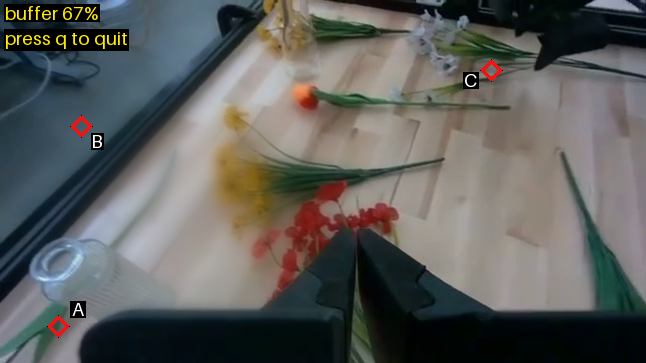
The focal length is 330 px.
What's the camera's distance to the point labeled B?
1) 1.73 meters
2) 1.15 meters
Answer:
1
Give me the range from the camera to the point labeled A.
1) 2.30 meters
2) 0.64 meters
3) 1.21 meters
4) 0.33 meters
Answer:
4
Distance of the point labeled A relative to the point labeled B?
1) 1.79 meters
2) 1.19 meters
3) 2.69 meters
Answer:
1
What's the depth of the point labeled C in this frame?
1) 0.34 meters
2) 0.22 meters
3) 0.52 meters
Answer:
3
